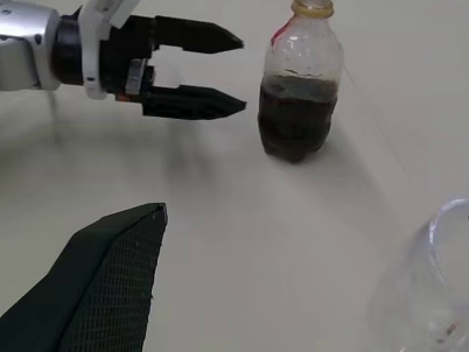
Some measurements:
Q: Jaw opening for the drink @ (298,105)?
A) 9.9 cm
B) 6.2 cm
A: B
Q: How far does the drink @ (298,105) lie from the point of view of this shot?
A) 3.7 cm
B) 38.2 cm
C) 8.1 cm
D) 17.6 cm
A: B
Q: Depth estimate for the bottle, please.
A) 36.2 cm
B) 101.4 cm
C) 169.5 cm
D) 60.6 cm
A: A
